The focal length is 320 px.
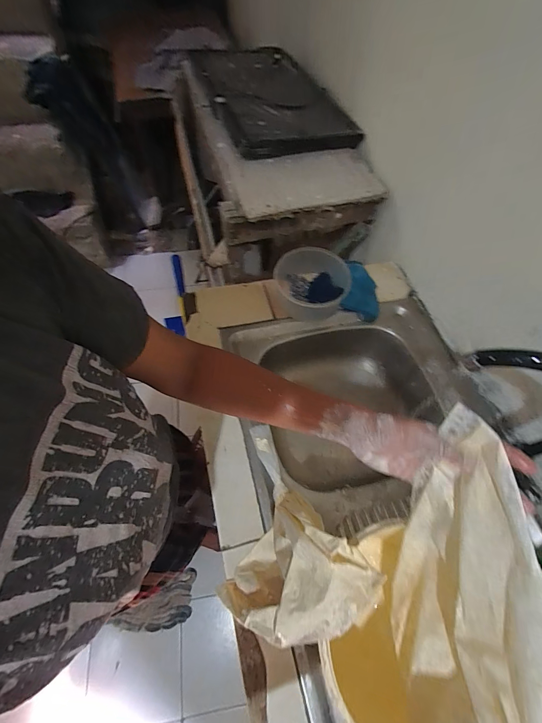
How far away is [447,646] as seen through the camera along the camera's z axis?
0.292 m

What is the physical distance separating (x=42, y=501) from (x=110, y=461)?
56mm

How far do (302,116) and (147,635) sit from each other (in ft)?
5.703

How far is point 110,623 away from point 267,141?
158.9cm

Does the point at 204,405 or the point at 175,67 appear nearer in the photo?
the point at 204,405

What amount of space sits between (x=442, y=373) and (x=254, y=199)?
597 mm

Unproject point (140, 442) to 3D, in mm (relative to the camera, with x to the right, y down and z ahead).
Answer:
(-116, 72, 288)

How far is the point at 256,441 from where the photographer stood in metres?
0.526

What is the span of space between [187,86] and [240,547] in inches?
55.53

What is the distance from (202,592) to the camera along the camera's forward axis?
1.168 metres

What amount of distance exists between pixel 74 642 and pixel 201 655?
1.213 meters

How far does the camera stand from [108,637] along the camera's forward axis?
3.637 feet

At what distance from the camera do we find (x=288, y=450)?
2.549 ft

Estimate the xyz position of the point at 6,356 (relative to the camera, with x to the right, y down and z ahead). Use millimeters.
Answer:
(-158, -3, 192)

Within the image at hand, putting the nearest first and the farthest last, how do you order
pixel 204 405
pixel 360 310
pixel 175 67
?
1. pixel 204 405
2. pixel 360 310
3. pixel 175 67

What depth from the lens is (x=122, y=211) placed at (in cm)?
199.5

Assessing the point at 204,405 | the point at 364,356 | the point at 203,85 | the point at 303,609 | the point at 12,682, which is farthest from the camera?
the point at 203,85

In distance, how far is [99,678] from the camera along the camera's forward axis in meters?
1.064

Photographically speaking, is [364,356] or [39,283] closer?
[39,283]

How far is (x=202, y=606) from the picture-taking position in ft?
3.885

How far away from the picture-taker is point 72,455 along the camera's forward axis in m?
0.236

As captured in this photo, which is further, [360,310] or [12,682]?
[360,310]

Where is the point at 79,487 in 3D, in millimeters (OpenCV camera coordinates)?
(-143, 94, 240)
